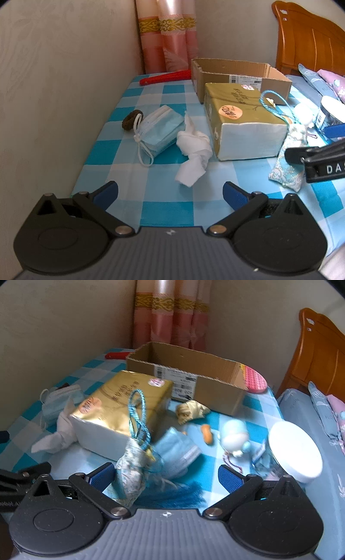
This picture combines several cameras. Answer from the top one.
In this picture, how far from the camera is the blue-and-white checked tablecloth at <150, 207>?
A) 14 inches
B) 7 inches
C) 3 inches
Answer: B) 7 inches
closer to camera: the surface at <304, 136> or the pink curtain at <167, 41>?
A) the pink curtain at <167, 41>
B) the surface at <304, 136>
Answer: B) the surface at <304, 136>
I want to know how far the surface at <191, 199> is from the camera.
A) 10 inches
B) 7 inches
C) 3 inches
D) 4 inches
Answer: B) 7 inches
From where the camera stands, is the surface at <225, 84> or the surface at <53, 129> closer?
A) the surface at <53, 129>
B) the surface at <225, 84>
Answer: A) the surface at <53, 129>
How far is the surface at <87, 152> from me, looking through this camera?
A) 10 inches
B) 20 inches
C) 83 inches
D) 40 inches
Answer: A) 10 inches
